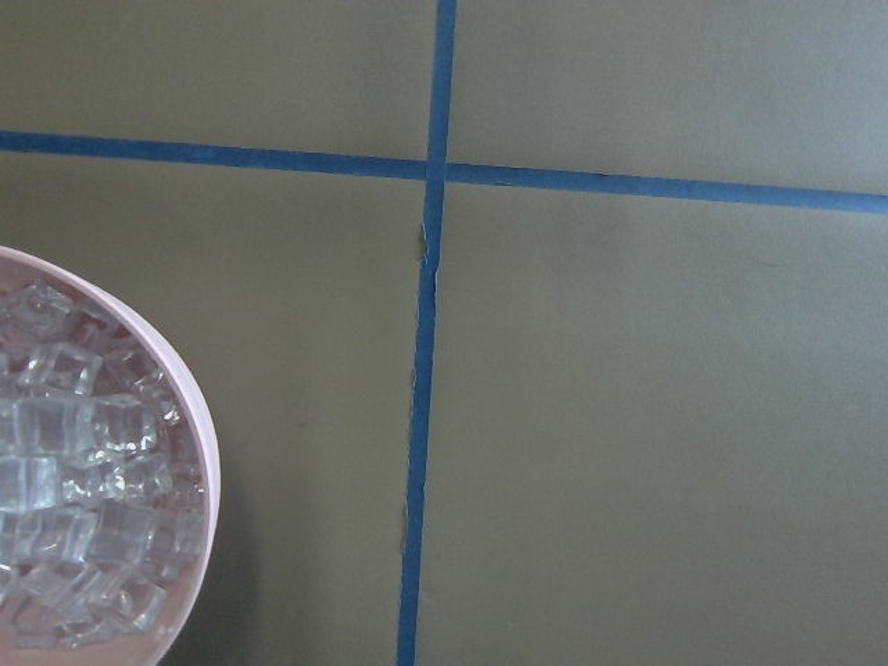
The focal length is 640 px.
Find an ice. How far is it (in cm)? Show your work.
Location: (63, 366)
Opposite edges: (60, 343), (60, 391)
Size in the image = 391 - 343 = 48 px
Real size: about 2.2 cm
Depth = focal length * real size / size in the image = 640 * 2.2 / 48 = 29.3 cm
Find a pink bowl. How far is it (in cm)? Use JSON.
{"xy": [196, 410], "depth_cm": 25.8}
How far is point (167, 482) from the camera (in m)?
0.289
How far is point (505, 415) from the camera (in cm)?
34.8
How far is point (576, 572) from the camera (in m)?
0.354
